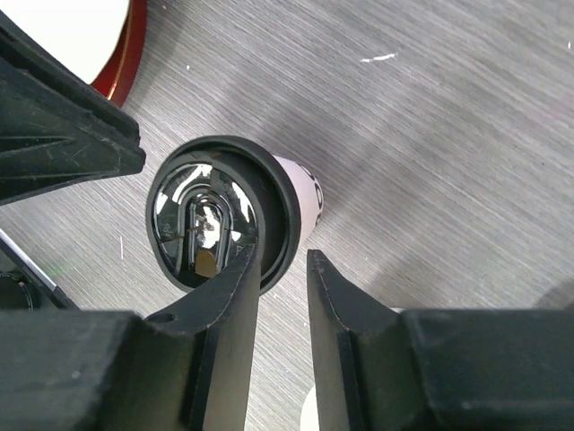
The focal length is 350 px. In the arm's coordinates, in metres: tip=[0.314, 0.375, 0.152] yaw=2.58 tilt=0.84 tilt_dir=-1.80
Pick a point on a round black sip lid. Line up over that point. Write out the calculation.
Round black sip lid: at (221, 197)
Going straight down, the gripper lands at: (296, 249)
Offset right in the image ≈ -0.034 m
Offset up in the image ≈ 0.024 m
Image right, in the arm's axes = (cos(yaw), sin(yaw)) = (cos(2.58), sin(2.58)) = (-0.846, 0.533)
Image up, in the arm's axes = (-sin(yaw), cos(yaw)) = (-0.533, -0.846)
Move = offset right × image right + offset up × image up = -0.034 × (-0.846, 0.533) + 0.024 × (-0.533, -0.846) = (0.016, -0.038) m
Target = tip + move = (0.314, 0.375) + (0.016, -0.038) = (0.330, 0.337) m
Length of the move = √(0.016² + (-0.038)²) = 0.041 m
Lined up before moving (within 0.02 m)? 0.041 ≥ 0.02, so no
